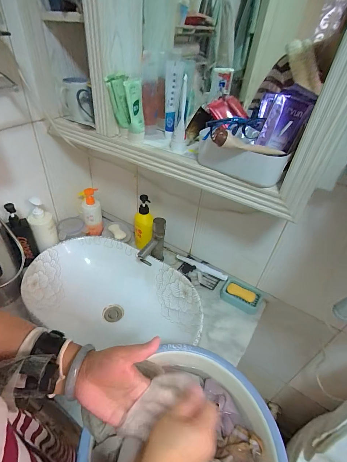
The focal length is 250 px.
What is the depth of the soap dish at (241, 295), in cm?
81.9
